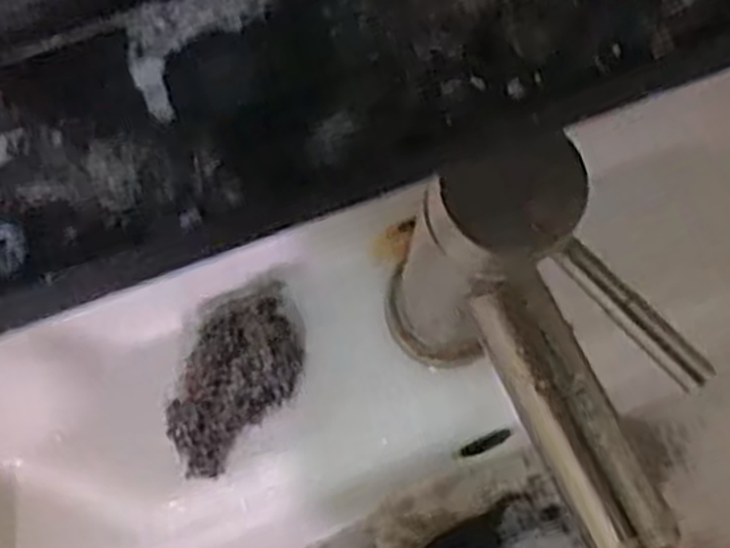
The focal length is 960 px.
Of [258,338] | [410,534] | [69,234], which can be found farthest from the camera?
[410,534]

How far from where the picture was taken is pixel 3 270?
0.447 ft

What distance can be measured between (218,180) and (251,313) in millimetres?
285

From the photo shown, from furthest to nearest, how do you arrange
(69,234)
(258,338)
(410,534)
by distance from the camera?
(410,534)
(258,338)
(69,234)

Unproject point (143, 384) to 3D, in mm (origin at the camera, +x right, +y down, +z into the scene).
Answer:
(-101, 50, 436)

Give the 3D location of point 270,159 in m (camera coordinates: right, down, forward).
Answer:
(-0.014, -0.017, 0.140)

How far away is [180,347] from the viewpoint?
44.2cm

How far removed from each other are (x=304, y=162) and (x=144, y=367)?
31.5cm

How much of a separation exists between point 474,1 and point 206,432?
29.7 cm

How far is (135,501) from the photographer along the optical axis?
44.5 centimetres

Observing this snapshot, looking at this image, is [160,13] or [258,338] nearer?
[160,13]

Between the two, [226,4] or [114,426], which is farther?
[114,426]

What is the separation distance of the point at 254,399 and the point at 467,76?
0.292m

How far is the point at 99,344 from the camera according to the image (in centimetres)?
42.6

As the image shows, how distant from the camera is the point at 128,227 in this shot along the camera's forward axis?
13.8 cm

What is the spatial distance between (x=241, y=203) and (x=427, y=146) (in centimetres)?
2.9

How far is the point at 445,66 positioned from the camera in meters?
0.144

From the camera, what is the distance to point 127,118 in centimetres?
14.2

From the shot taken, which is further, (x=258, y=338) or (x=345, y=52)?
(x=258, y=338)

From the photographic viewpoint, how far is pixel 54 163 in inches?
5.49

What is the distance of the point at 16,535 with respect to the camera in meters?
0.423

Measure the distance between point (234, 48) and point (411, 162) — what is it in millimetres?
32

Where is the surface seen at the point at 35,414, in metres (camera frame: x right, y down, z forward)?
(-0.146, 0.062, 0.422)
